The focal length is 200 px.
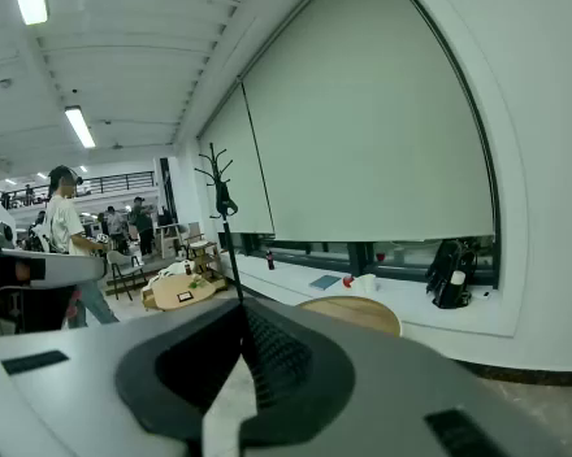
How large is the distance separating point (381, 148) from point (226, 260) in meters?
2.426

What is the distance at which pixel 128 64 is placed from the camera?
1.248 meters

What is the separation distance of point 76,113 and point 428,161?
3.176 m

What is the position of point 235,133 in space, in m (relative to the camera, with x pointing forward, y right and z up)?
(2.154, -0.581, 1.158)

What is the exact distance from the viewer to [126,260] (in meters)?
2.662

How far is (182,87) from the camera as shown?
202.9cm

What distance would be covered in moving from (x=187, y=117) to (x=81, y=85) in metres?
1.618

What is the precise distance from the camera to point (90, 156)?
2.473 metres

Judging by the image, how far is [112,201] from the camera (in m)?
3.949

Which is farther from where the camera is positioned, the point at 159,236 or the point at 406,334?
the point at 159,236

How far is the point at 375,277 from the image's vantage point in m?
1.233

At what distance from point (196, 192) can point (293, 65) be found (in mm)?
2529

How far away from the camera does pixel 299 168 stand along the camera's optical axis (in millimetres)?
1605

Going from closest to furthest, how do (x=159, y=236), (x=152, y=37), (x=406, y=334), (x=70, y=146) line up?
(x=406, y=334)
(x=152, y=37)
(x=70, y=146)
(x=159, y=236)

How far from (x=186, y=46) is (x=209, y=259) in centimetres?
285.1

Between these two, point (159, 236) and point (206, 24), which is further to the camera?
point (159, 236)

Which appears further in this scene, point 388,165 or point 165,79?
point 165,79

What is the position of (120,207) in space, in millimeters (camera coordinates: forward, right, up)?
(4077, -4357, 475)

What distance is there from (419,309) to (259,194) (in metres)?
1.717

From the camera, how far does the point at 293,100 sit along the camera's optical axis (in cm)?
144.6

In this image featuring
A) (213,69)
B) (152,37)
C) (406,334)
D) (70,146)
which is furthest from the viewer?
(70,146)

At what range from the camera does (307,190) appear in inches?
63.46

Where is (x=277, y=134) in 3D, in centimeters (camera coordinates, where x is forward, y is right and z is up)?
(168.0, -5.7, 85.8)
